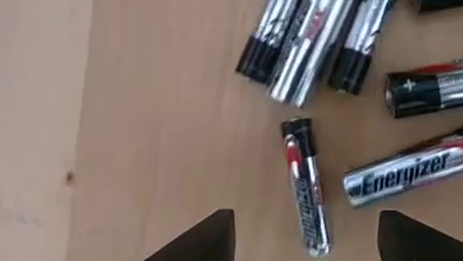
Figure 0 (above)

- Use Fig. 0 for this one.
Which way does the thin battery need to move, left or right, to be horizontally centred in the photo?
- left
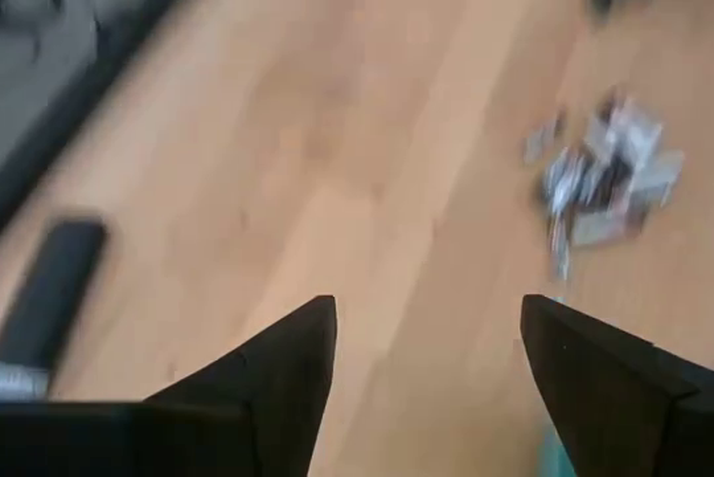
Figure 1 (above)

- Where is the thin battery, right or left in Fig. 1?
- left
